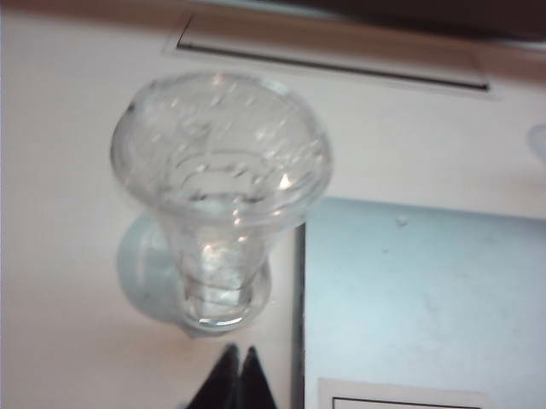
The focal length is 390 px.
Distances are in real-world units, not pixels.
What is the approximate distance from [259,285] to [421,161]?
20.9cm

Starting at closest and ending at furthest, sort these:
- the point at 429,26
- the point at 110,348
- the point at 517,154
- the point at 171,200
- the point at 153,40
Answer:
the point at 171,200
the point at 110,348
the point at 517,154
the point at 153,40
the point at 429,26

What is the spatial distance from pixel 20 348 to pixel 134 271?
0.074 m

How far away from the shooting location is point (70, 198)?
0.961 feet

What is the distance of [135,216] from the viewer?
0.947 ft

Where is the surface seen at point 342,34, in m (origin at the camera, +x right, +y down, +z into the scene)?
(0.086, -0.237, 0.539)

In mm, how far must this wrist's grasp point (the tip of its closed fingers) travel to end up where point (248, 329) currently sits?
151

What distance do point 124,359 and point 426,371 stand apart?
0.172 m

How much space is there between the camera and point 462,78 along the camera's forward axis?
492mm

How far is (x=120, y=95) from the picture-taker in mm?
385

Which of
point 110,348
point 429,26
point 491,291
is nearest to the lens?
point 110,348

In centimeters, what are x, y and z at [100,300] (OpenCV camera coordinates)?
(-11.2, 5.9, 24.3)

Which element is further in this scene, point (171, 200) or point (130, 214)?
point (130, 214)

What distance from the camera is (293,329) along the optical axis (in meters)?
0.243

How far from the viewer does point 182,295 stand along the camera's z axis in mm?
251

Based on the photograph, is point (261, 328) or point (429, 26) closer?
point (261, 328)

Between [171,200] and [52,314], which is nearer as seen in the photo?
[171,200]

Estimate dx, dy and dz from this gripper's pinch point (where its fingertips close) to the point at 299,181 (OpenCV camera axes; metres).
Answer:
(0.017, -0.048, 0.060)

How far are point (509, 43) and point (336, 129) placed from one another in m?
0.374

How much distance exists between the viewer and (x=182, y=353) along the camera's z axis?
0.227 meters

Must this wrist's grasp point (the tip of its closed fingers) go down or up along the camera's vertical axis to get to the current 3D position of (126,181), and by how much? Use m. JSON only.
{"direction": "up", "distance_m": 0.047}

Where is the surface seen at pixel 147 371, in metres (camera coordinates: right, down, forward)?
(-0.075, 0.093, 0.218)

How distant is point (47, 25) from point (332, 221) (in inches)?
16.73

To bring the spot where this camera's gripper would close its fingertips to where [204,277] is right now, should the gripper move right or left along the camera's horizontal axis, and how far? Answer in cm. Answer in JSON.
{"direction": "left", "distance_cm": 2.7}

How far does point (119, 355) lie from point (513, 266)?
26.7cm

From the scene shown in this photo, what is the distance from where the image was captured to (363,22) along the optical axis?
0.568m

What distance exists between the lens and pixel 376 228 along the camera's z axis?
0.287 meters
